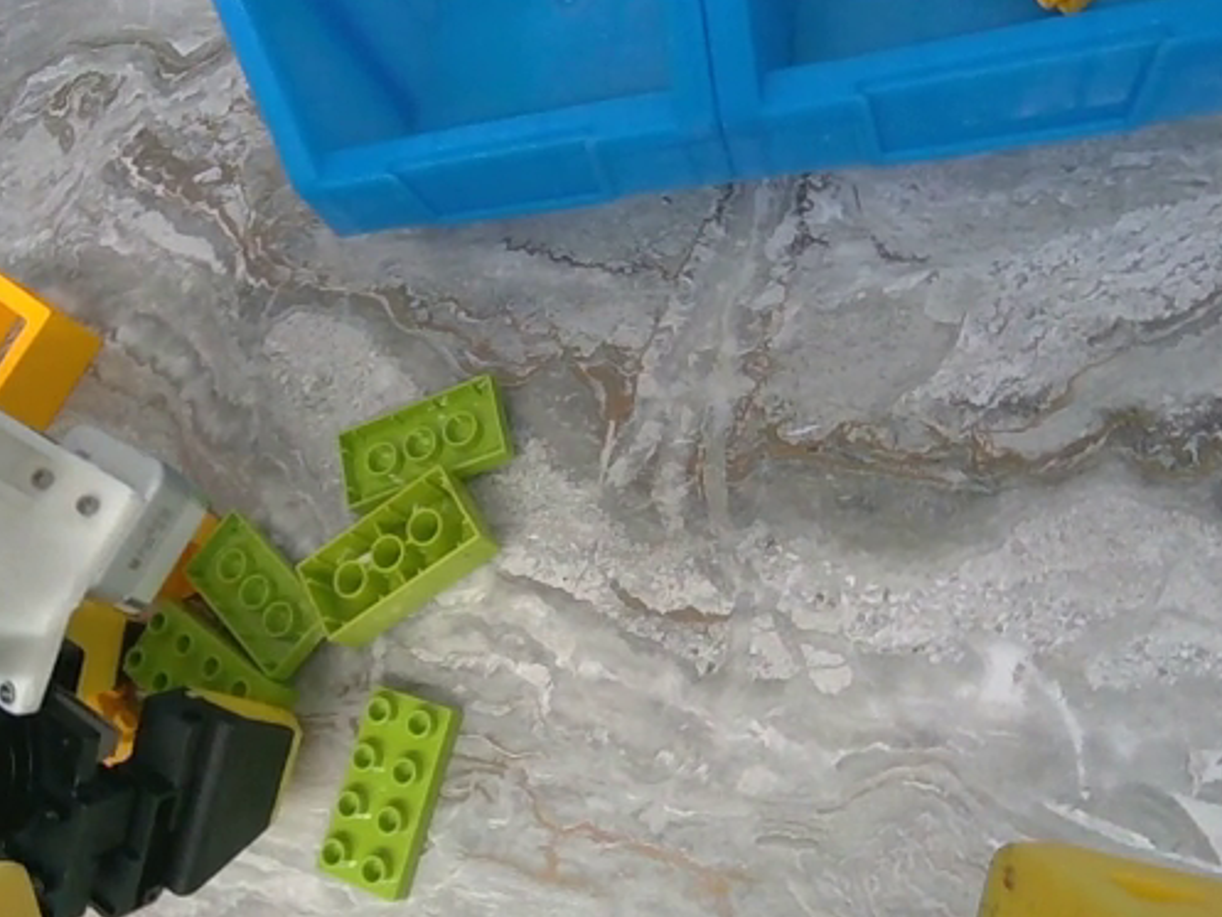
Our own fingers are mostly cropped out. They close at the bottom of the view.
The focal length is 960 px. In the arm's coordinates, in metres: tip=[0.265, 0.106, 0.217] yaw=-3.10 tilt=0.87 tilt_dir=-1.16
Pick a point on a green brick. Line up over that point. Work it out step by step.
Green brick: at (389, 790)
Spot straight below the gripper: (796, 885)
Gap right in the image ~ -0.125 m
Gap up in the image ~ 0.031 m
Image right, in the arm's axes = (cos(yaw), sin(yaw)) = (cos(-3.10), sin(-3.10)) = (-0.999, -0.042)
Image up, in the arm's axes = (-sin(yaw), cos(yaw)) = (0.042, -0.999)
Move = gap right * image right + gap up * image up = -0.125 * (-0.999, -0.042) + 0.031 * (0.042, -0.999) = (0.126, -0.026) m
New position = tip + move = (0.265, 0.106) + (0.126, -0.026) = (0.391, 0.080) m
Length of the move = sqrt(0.126**2 + (-0.026)**2) = 0.129 m
Lined up before the move (within 0.02 m)? 0.129 >= 0.02, so no
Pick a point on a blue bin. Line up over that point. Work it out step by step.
Blue bin: at (433, 79)
Spot straight below the gripper: (796, 885)
Gap right in the image ~ -0.108 m
Gap up in the image ~ 0.320 m
Image right, in the arm's axes = (cos(yaw), sin(yaw)) = (cos(-3.10), sin(-3.10)) = (-0.999, -0.042)
Image up, in the arm's axes = (-sin(yaw), cos(yaw)) = (0.042, -0.999)
Move = gap right * image right + gap up * image up = -0.108 * (-0.999, -0.042) + 0.320 * (0.042, -0.999) = (0.121, -0.315) m
New position = tip + move = (0.265, 0.106) + (0.121, -0.315) = (0.386, -0.209) m
Length of the move = sqrt(0.121**2 + (-0.315)**2) = 0.337 m
Lined up before the move (within 0.02 m)? 0.337 >= 0.02, so no
